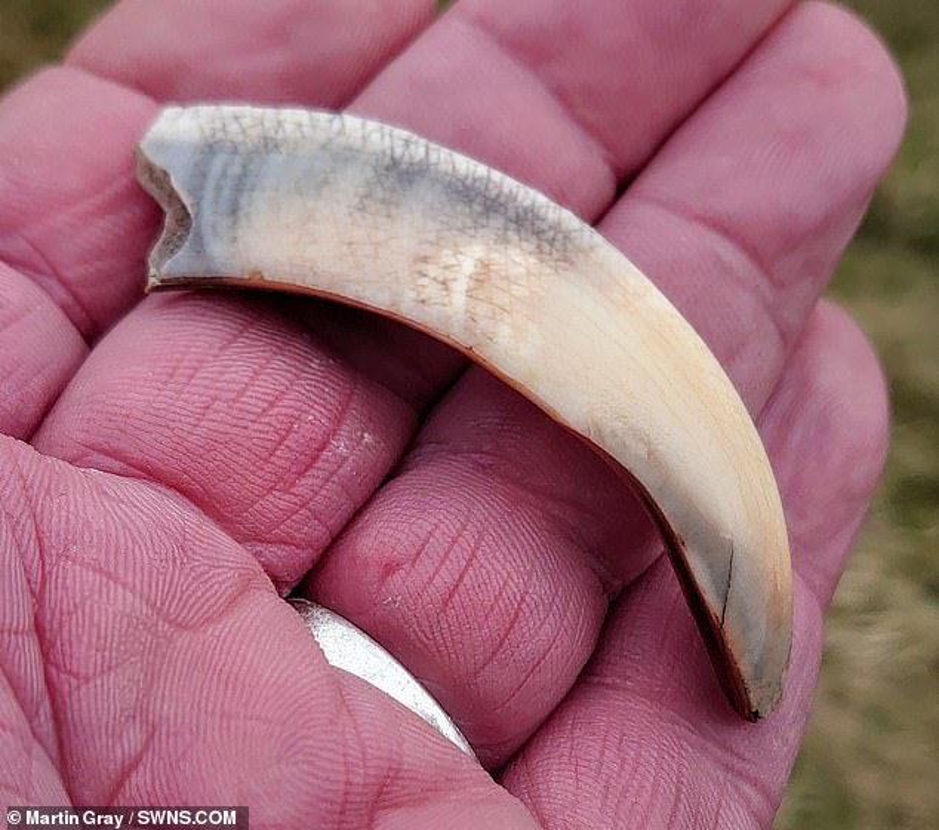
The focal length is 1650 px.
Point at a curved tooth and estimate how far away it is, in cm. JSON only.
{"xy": [498, 320], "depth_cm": 13.0}
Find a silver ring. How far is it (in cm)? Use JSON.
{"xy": [375, 667], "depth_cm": 12.9}
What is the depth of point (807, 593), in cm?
14.8
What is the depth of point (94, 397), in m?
0.131
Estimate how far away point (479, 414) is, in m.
0.141
